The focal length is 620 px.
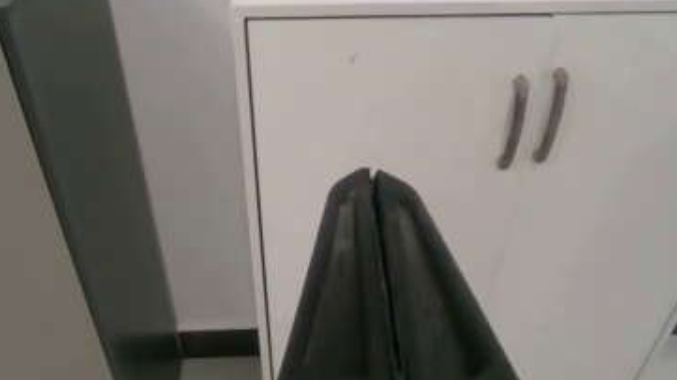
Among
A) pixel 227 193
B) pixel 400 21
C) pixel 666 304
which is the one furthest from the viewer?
pixel 227 193

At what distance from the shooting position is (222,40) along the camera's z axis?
2.465 ft

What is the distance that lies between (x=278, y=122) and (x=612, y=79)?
27.5cm

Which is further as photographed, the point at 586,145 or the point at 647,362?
the point at 647,362

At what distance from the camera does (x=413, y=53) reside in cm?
48.7

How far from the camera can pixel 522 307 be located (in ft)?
2.25

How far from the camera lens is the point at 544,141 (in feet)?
1.79

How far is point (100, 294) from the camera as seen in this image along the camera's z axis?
2.110 ft

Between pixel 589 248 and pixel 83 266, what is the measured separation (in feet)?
1.66

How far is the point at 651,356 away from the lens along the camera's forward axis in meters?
0.76

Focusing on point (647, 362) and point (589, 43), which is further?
point (647, 362)

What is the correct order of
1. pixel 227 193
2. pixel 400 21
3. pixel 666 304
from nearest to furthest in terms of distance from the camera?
1. pixel 400 21
2. pixel 666 304
3. pixel 227 193

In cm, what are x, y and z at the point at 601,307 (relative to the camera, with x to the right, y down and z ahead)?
(29.2, 13.3, 69.9)

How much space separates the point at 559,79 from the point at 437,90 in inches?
3.87

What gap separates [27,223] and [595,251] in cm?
55.3

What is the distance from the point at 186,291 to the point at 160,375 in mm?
151

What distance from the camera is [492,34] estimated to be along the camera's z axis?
0.48 meters

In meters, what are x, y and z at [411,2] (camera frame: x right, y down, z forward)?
(0.052, -0.137, 0.465)

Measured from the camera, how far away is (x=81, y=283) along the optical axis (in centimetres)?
60.7

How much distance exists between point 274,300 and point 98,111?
27.6 centimetres

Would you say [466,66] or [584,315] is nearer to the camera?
[466,66]

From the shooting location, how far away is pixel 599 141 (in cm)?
55.6

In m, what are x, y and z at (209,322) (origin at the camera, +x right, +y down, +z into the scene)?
(-0.228, 0.232, 1.067)
